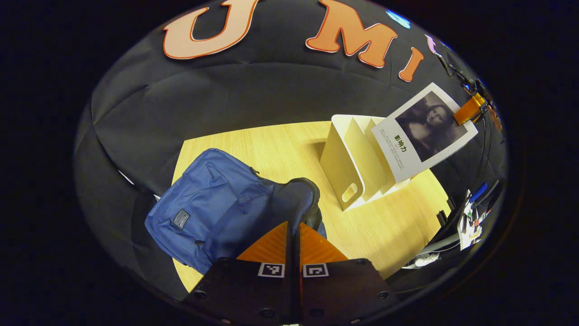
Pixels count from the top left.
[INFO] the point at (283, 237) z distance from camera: 10.2 centimetres.
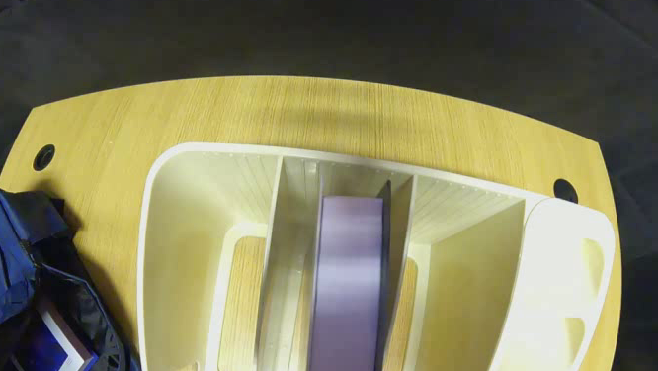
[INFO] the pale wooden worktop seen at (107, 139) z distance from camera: 39.5 centimetres.
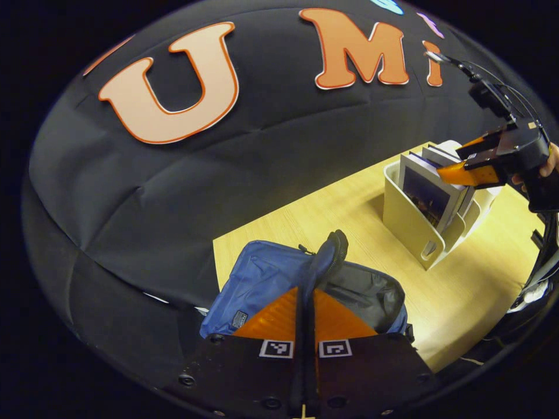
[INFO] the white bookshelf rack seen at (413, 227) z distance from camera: 34.4 centimetres.
